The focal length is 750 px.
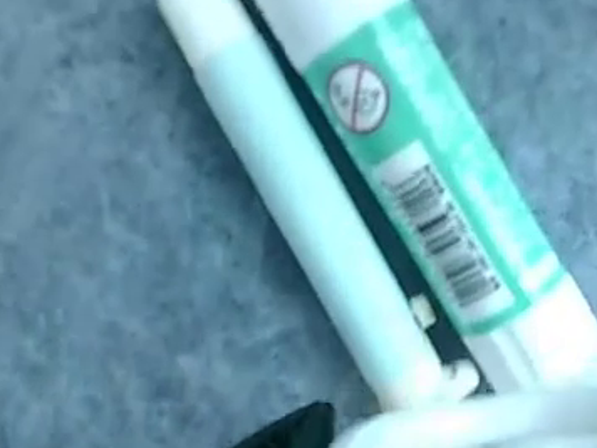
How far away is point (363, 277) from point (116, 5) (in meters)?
0.06

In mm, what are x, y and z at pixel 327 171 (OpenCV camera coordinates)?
(5, -8, 118)

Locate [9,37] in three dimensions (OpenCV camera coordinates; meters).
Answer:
(-0.044, -0.028, 0.124)

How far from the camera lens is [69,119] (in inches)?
4.93

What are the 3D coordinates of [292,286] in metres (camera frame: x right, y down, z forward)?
(-0.001, 0.010, 0.126)

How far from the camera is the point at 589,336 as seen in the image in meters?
0.11

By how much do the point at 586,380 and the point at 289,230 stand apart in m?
0.05

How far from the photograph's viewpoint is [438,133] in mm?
109

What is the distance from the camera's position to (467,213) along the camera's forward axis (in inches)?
4.30

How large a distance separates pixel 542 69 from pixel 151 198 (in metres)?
0.07

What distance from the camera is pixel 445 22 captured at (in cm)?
12.0

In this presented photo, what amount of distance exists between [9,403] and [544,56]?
0.10 m

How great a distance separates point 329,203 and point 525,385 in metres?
0.04

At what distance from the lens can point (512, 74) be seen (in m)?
0.12

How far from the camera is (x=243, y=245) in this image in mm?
126

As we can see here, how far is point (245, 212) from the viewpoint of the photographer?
4.96 inches

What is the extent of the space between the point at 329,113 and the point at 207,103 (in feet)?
0.07

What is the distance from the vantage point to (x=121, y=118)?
4.93 inches
